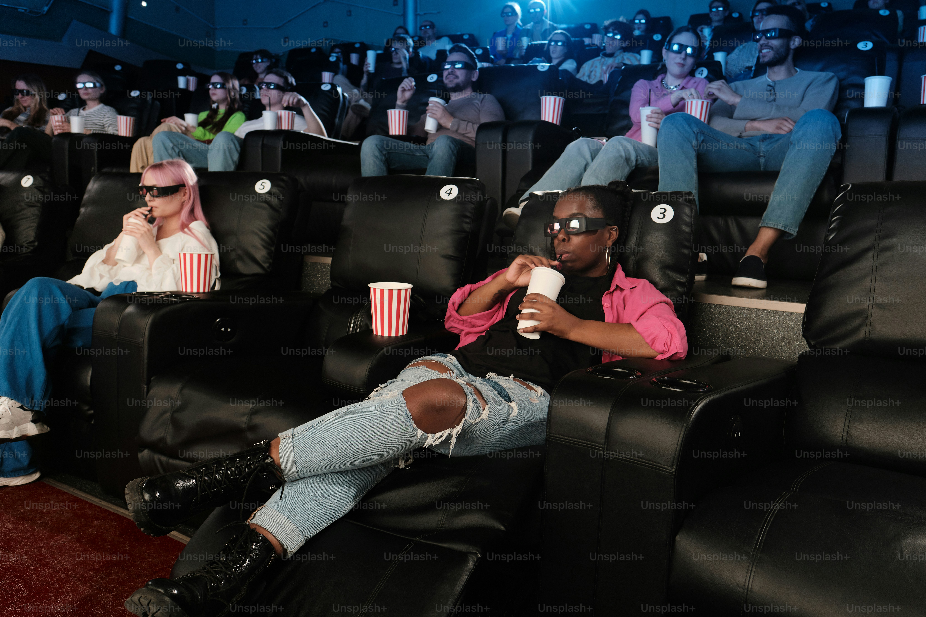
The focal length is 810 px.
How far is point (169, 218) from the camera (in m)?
2.522
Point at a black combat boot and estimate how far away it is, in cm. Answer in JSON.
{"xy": [200, 489], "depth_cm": 147.6}
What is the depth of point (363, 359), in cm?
171.5
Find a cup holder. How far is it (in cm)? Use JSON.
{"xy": [681, 385], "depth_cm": 138.6}
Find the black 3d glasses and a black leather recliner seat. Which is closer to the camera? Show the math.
Black 3d glasses: pixel (575, 226), depth ≈ 183.9 cm
Black leather recliner seat: pixel (241, 268), depth ≈ 252.6 cm
Depths: 183.9 < 252.6
Closer: black 3d glasses
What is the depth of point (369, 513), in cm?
148.8
